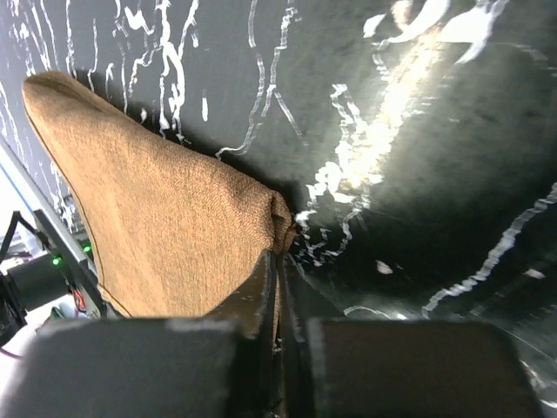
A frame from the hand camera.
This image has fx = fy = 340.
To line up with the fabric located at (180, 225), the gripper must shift left.
